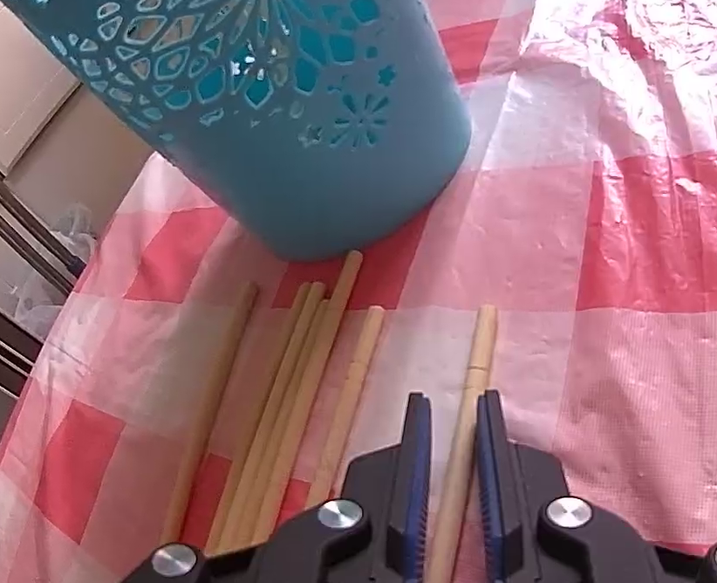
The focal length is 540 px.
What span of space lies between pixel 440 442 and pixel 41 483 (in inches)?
7.76

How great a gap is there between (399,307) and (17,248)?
591 mm

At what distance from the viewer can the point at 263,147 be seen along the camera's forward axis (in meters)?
0.148

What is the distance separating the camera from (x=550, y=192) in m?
0.157

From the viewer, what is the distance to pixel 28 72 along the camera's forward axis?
918 mm

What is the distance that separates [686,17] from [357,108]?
147mm

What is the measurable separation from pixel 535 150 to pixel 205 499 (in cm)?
15.9

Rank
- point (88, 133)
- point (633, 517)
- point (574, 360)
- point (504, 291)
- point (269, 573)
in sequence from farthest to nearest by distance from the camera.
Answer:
point (88, 133) → point (504, 291) → point (574, 360) → point (633, 517) → point (269, 573)

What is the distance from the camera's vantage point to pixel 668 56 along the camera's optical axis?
163 millimetres

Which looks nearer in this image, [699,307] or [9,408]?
[699,307]

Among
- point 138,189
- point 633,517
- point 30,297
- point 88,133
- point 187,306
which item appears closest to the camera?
point 633,517

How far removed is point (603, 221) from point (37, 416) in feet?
0.899

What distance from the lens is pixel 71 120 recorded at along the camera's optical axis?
1044 millimetres

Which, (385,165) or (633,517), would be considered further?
(385,165)

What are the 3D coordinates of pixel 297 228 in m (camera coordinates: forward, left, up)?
(0.179, 0.021, 0.021)

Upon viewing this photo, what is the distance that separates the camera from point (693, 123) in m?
0.141

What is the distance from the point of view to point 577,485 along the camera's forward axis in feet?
0.348

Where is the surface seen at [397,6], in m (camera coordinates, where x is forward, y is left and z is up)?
(0.140, -0.008, 0.082)

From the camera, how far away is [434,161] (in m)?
0.175

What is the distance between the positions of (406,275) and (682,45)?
0.139 meters

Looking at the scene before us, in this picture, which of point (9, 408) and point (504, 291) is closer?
point (504, 291)

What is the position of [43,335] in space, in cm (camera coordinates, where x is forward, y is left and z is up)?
(67.4, 45.8, -6.4)

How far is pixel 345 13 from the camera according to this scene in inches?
5.05
